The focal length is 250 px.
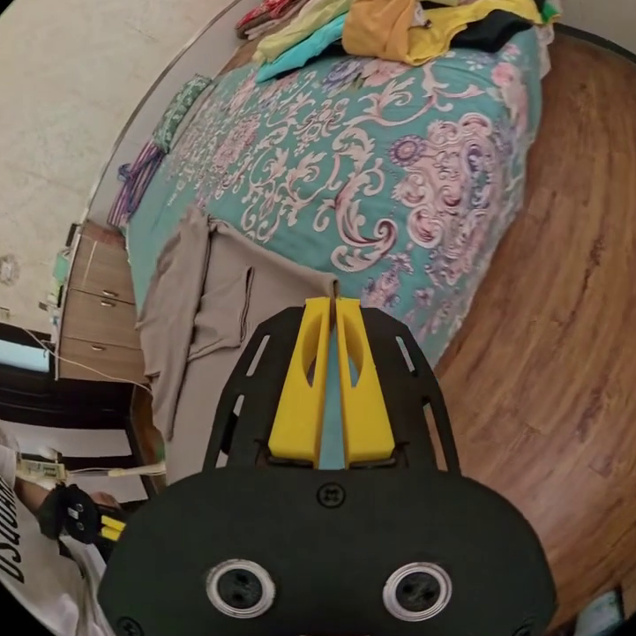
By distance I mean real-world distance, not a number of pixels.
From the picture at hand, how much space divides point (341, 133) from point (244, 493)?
428 millimetres

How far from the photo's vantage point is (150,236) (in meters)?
0.860

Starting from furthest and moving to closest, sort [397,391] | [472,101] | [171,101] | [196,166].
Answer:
1. [171,101]
2. [196,166]
3. [472,101]
4. [397,391]

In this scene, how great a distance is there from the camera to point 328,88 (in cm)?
37.3

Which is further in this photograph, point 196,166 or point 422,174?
point 196,166

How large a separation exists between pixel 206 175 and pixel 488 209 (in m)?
0.710

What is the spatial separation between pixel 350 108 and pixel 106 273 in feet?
5.318

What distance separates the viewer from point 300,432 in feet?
0.215

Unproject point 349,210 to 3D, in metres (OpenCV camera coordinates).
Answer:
(0.038, -0.129, 0.279)

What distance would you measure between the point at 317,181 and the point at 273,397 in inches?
13.31

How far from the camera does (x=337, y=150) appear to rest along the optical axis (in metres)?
0.318

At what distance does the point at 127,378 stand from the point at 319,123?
2.174 metres

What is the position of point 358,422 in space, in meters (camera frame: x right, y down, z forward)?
(0.011, 0.030, 0.067)

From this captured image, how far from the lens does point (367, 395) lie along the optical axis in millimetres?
74

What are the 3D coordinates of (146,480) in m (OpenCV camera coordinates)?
(-1.729, 1.659, 1.856)

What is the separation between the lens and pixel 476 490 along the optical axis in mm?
43

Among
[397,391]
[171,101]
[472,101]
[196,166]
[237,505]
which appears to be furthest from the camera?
[171,101]

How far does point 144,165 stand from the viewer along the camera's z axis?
1.207m

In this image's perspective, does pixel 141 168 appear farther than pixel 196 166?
Yes

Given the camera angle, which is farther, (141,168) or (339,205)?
(141,168)

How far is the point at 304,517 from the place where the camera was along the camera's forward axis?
0.043 m

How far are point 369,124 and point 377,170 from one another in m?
0.102

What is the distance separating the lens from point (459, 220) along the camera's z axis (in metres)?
0.230
